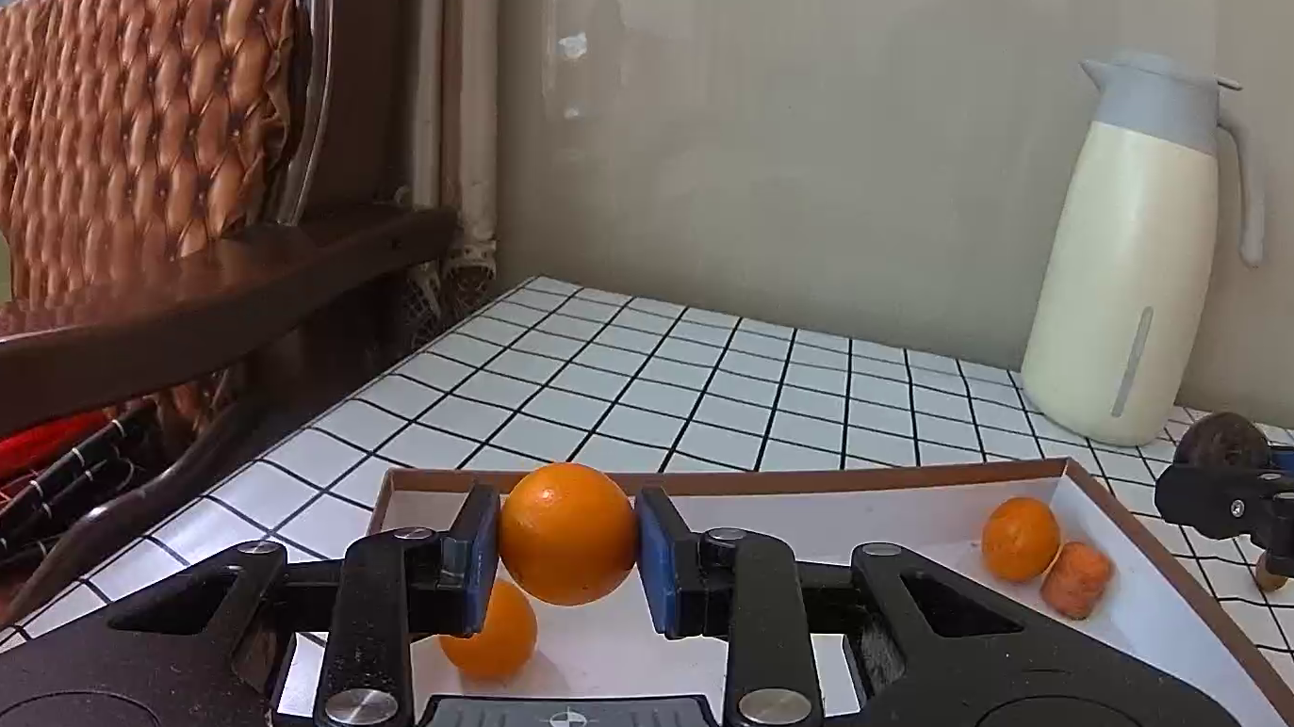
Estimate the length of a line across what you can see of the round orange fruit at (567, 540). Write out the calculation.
Real span ≈ 2.9 cm
Edge pixels: (567, 463), (567, 605)
Apparent span = 605 - 463 = 142 px
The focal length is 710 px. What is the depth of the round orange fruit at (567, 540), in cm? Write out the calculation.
Distance = focal length × real span / apparent span = 710 × 2.9 / 142 = 14.5 cm
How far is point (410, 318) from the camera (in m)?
0.638
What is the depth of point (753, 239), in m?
0.597
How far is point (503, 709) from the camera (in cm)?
6.1
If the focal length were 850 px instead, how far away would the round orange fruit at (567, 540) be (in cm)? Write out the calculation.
Distance = focal length × real span / apparent span = 850 × 2.9 / 142 = 17.4 cm
